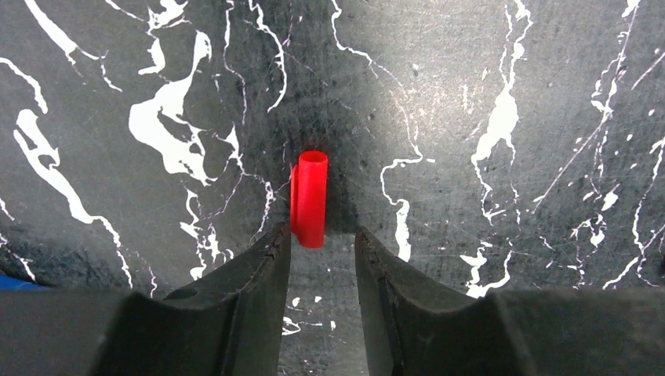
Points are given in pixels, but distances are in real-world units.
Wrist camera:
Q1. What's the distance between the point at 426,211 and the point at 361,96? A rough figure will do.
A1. It's about 6 cm.

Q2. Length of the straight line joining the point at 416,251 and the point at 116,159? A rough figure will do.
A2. Roughly 14 cm.

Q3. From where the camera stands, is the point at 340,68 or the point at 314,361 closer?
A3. The point at 340,68, by the look of it.

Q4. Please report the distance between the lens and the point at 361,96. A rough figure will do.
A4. I'd estimate 12 cm.

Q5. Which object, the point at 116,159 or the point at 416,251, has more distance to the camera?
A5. The point at 416,251, I'd say.

